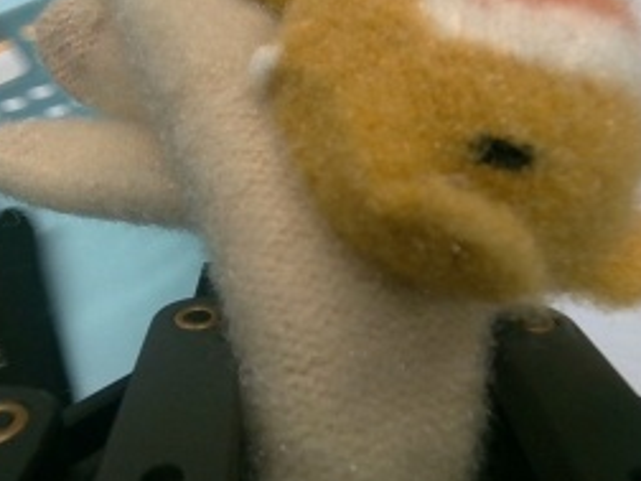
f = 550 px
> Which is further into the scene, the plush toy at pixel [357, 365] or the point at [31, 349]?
The more distant is the point at [31, 349].
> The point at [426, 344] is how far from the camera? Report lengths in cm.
The camera is 6.7 centimetres from the point at [426, 344].
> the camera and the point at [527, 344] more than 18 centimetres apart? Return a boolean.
false
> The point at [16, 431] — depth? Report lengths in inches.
2.3 inches, roughly.
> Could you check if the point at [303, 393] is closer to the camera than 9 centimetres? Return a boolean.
true
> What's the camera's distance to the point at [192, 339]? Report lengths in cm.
The point at [192, 339] sits about 7.6 centimetres away.
